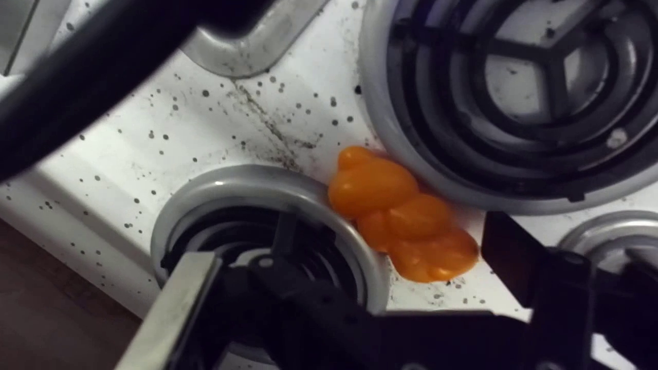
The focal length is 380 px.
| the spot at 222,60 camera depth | 162 mm |
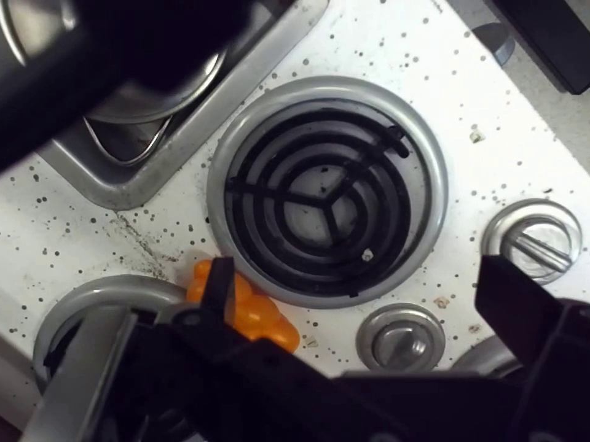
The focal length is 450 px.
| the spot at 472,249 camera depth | 258 mm |
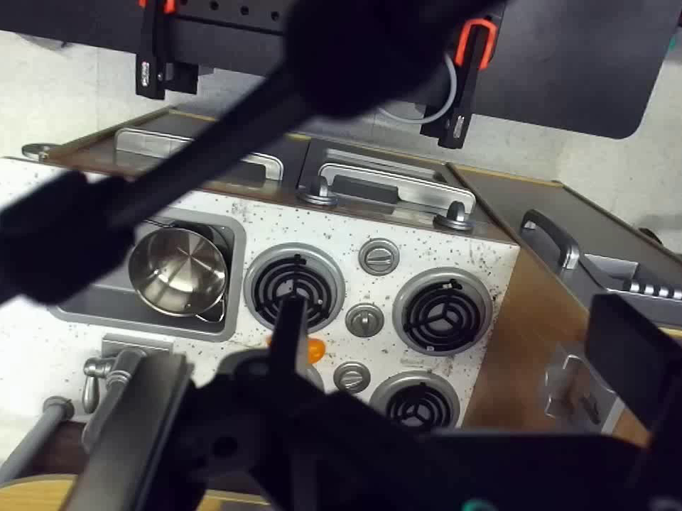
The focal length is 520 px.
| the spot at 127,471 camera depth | 84 mm |
